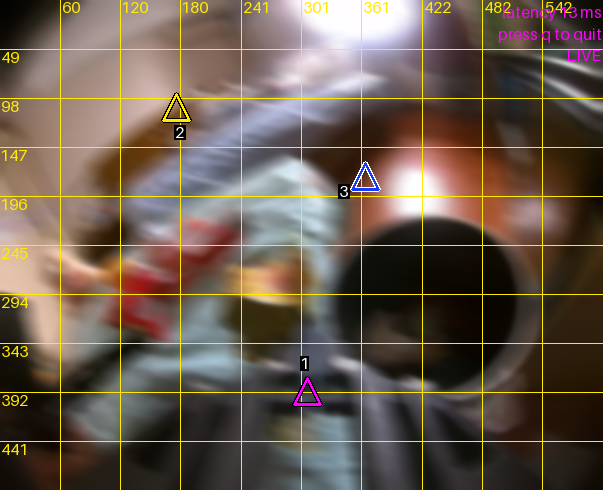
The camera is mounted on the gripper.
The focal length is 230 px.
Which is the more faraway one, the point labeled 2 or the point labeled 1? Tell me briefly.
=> The point labeled 2.
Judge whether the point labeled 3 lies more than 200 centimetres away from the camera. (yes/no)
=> no
